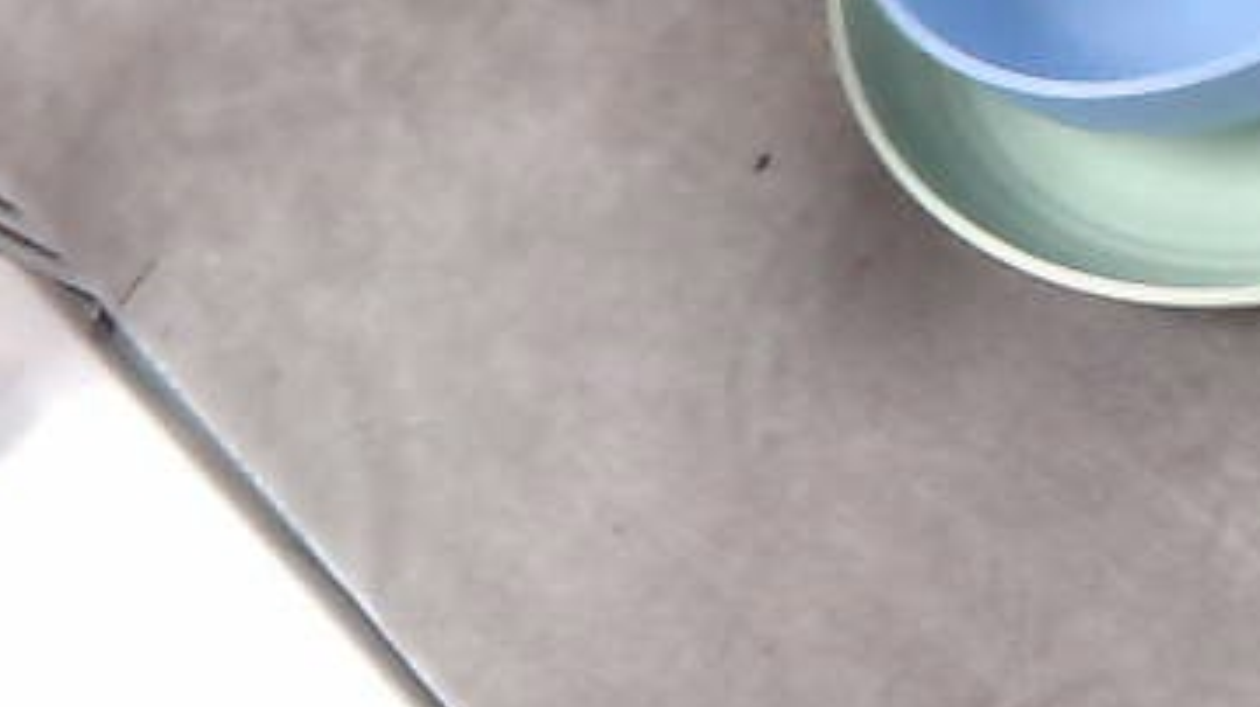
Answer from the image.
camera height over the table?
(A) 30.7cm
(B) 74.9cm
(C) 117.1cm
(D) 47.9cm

(A) 30.7cm

